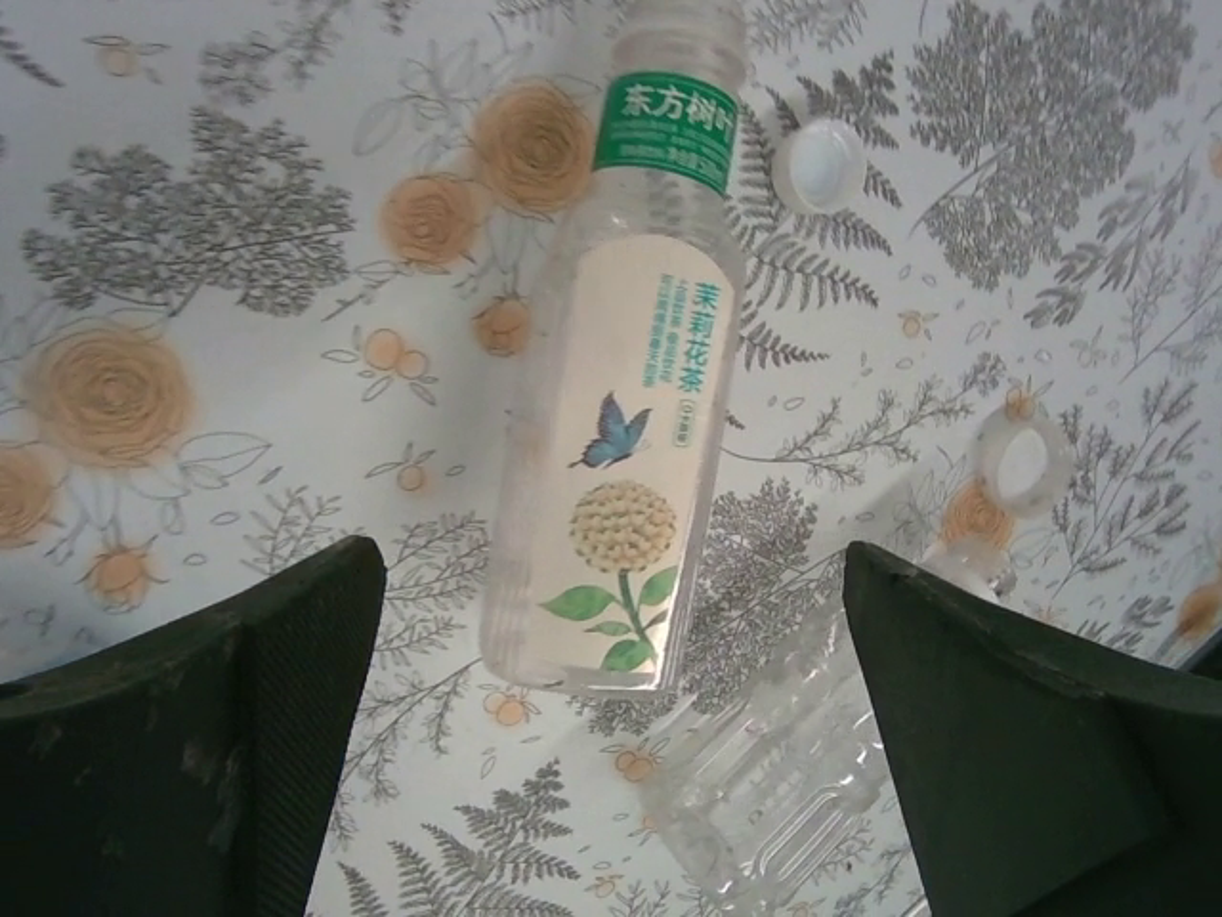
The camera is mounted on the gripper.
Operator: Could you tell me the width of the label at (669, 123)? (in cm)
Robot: 3.7 centimeters
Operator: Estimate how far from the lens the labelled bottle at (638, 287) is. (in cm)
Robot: 19.7 centimeters
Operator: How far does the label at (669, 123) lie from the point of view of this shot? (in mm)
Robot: 206 millimeters
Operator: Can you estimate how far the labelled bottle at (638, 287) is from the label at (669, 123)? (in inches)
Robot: 1.9 inches
